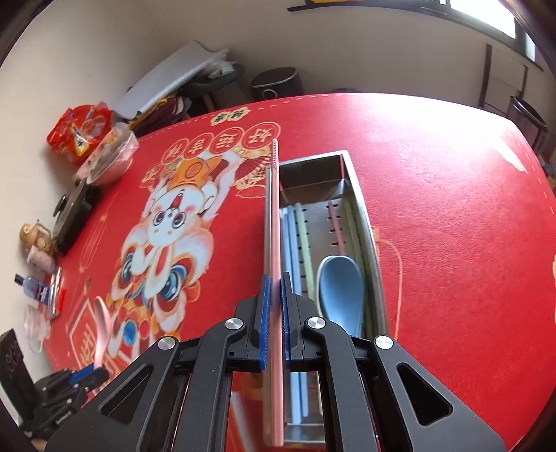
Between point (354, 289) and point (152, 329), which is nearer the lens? Point (354, 289)
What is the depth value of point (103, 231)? ~0.380 m
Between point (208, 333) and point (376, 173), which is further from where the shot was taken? Point (376, 173)
